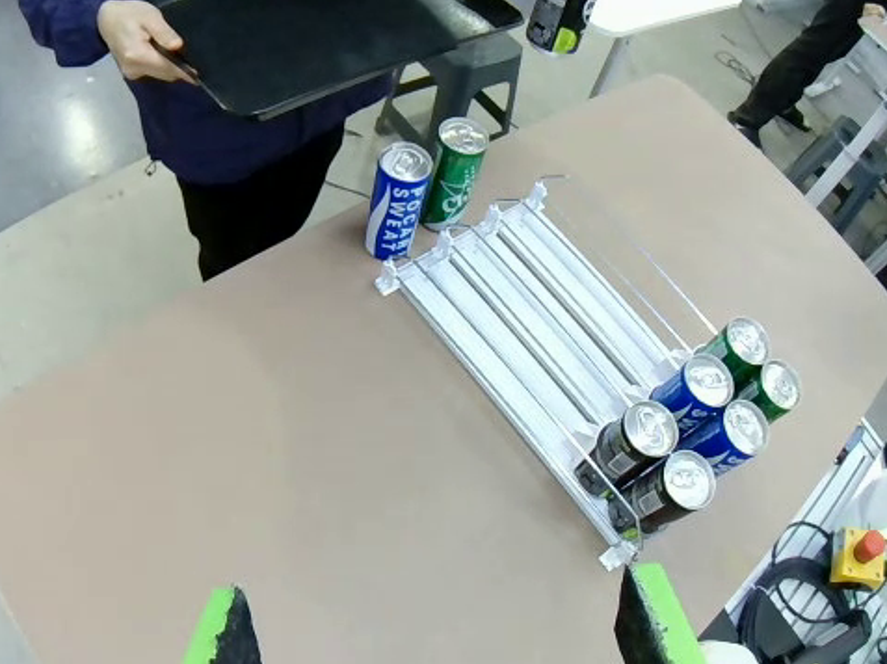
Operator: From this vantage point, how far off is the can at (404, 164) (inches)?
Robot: That's 24.1 inches.
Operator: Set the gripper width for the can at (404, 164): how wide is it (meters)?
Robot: That'd be about 0.048 meters.
